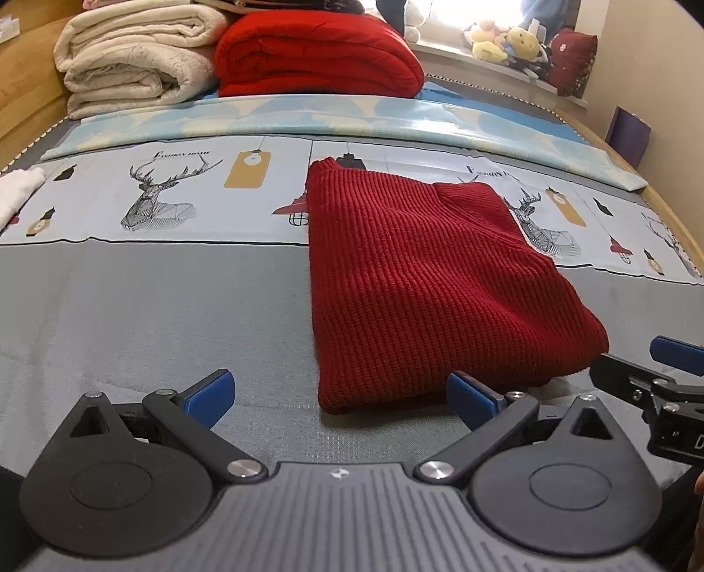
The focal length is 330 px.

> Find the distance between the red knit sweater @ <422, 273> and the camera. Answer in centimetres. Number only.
26
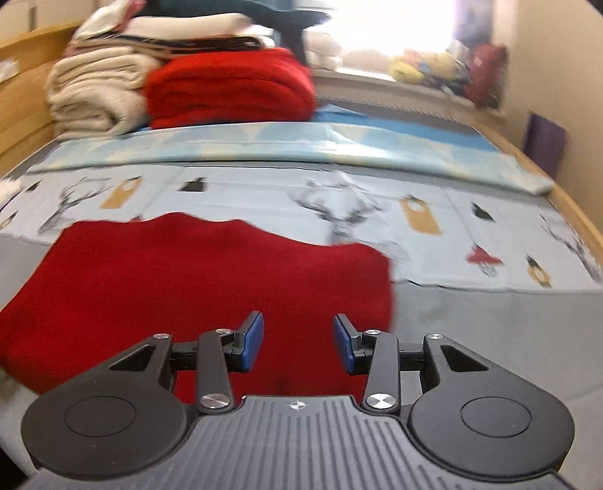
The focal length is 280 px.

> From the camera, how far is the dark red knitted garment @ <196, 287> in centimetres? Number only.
32
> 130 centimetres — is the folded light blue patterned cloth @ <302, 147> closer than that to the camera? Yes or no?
Yes
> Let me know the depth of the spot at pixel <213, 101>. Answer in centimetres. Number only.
76
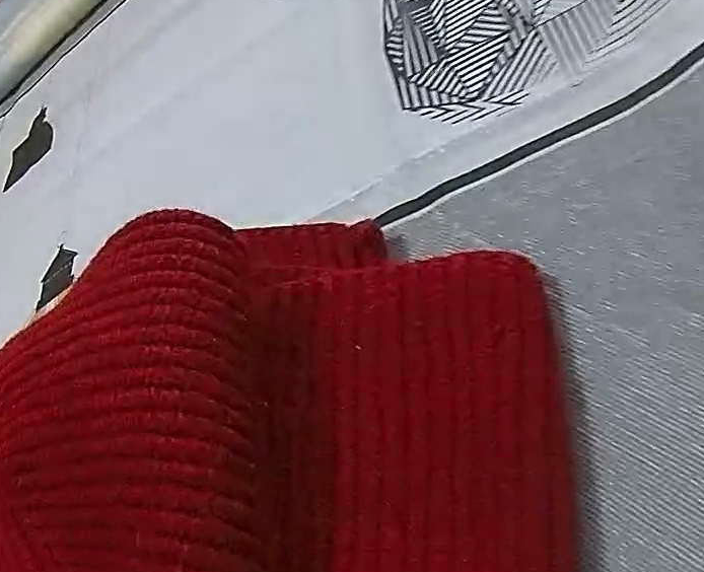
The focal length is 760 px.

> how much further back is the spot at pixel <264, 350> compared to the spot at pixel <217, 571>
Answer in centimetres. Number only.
3
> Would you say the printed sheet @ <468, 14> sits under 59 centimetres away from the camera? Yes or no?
Yes
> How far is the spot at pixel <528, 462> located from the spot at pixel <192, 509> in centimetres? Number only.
7
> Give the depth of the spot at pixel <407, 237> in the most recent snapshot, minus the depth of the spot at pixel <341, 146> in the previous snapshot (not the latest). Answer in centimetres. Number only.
-45
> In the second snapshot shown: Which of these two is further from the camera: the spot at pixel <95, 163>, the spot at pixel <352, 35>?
spot at pixel <352, 35>
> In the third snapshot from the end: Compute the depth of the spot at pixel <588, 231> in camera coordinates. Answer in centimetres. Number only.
51
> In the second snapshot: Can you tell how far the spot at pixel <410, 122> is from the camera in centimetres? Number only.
97
